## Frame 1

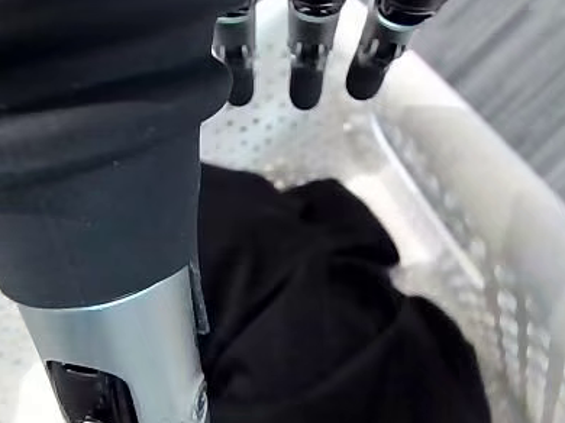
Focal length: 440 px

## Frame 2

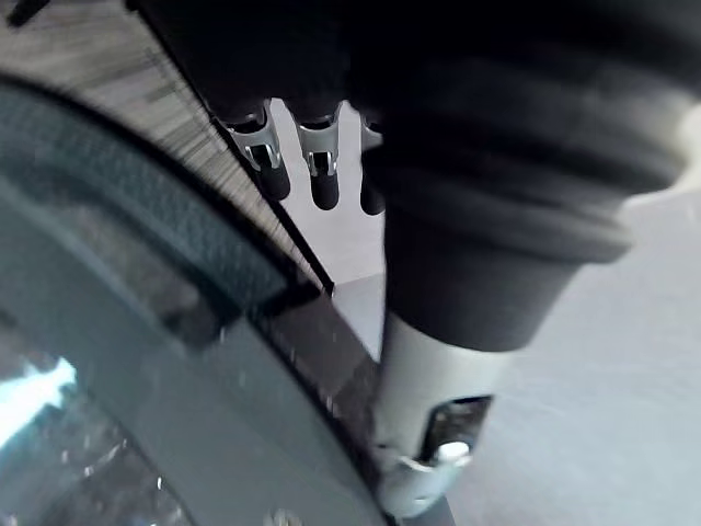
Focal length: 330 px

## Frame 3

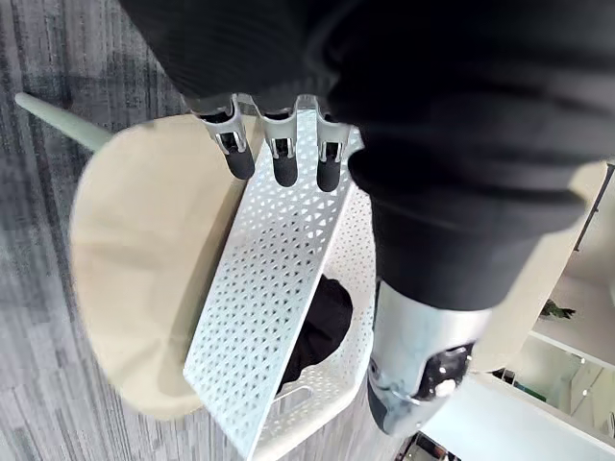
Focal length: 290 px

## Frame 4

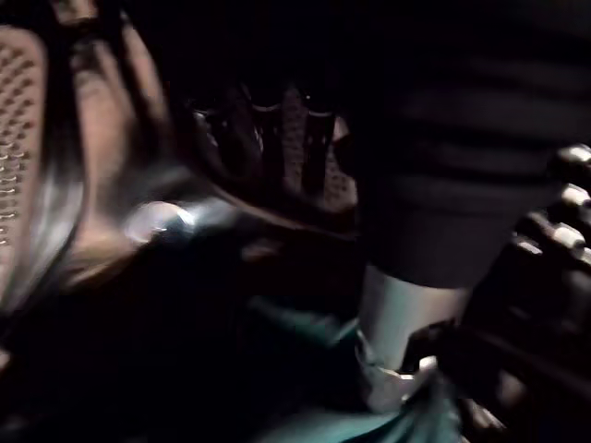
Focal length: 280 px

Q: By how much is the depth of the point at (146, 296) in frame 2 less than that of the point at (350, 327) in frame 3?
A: 36.9 cm
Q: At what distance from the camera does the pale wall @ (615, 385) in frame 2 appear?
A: about 69.1 cm
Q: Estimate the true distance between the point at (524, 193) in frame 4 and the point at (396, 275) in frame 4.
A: about 3.4 cm
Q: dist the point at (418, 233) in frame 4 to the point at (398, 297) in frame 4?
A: about 1.9 cm
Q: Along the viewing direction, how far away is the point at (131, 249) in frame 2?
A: about 7.5 cm
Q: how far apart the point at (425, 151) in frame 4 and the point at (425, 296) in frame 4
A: about 3.7 cm
